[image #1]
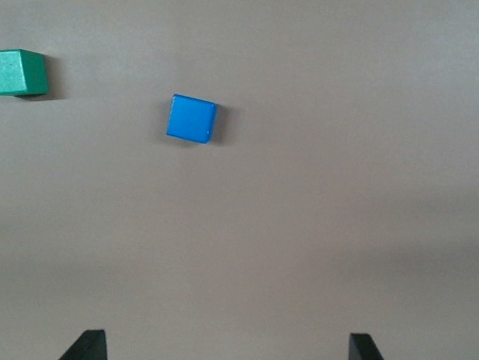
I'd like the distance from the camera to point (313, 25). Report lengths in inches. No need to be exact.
20 in
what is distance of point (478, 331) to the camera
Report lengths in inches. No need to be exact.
22 in
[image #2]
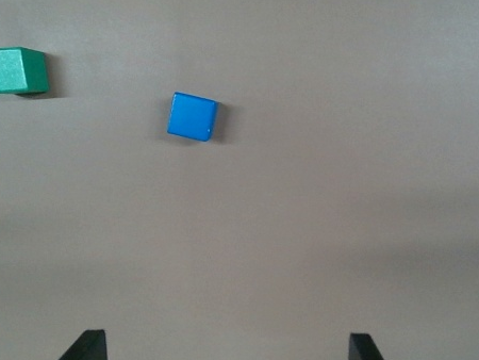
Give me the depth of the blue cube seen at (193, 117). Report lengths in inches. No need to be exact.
20 in
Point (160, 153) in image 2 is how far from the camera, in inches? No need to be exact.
22 in
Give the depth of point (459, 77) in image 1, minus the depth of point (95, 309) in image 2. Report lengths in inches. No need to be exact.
-3 in
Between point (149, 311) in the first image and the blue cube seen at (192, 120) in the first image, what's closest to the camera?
the blue cube seen at (192, 120) in the first image
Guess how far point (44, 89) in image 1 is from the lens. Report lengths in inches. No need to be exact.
21 in
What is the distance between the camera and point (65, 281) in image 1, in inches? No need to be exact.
23 in
